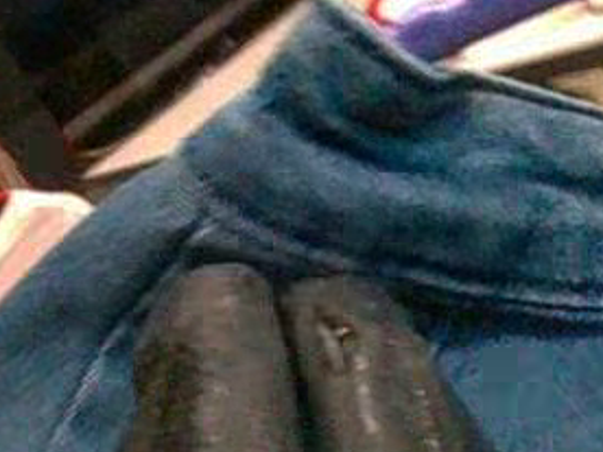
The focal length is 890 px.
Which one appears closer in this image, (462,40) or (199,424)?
(199,424)

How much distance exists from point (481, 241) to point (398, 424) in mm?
46

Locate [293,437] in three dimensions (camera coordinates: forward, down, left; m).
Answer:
(0.068, 0.016, 0.001)

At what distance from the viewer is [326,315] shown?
3.55 inches

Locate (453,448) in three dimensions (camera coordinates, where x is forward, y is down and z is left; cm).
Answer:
(6.7, 1.7, -1.1)

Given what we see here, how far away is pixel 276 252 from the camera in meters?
0.104

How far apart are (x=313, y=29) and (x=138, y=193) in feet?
0.102

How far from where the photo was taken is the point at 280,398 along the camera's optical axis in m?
0.071

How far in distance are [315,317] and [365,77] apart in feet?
0.097

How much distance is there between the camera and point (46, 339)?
0.116 meters

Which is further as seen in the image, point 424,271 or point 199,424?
point 424,271

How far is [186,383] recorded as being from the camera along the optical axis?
0.070 m

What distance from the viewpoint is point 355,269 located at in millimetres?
105

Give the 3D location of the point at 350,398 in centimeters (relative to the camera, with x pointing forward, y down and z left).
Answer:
(7.1, 1.4, -0.4)

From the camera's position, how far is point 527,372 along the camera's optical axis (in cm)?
11.0

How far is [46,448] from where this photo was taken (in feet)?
0.368

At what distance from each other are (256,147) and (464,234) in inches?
1.06

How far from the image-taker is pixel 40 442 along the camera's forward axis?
11.3 centimetres
